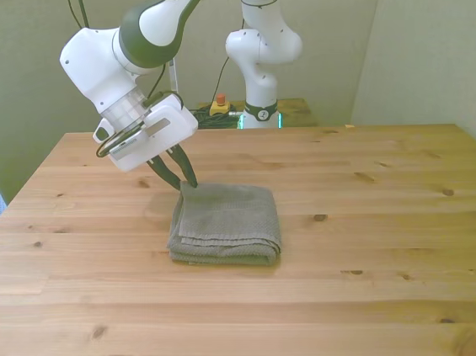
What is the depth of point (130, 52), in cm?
53.1
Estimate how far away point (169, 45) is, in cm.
53.6
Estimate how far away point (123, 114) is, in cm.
58.6
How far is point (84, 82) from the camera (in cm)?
56.6
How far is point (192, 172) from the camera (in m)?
0.670
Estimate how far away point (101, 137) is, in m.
0.636
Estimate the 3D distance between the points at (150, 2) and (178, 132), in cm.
21.9
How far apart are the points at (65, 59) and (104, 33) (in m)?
0.087
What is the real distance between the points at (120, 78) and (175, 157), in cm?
17.6
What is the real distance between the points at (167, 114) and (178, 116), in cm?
2.0
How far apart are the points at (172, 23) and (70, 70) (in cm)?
19.0
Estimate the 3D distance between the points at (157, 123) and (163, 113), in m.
0.027
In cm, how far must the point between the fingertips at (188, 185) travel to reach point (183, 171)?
4.5
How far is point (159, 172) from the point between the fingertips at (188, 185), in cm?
6.5
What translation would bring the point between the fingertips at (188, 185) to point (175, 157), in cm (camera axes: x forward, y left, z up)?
-4.5, 2.1, 5.8
